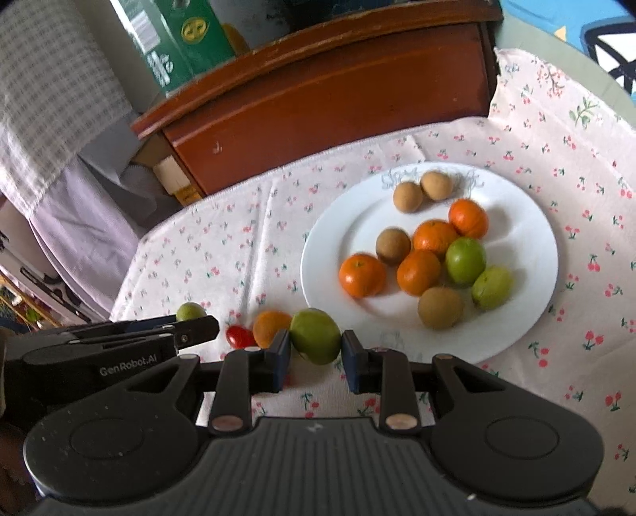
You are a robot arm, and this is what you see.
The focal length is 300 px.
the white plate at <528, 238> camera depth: 18.2 centimeters.
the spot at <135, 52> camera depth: 50.0 centimeters.
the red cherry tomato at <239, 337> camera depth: 22.3 centimeters.
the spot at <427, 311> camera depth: 16.8 centimeters.
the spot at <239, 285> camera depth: 28.0 centimeters.
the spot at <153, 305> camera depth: 31.6 centimeters.
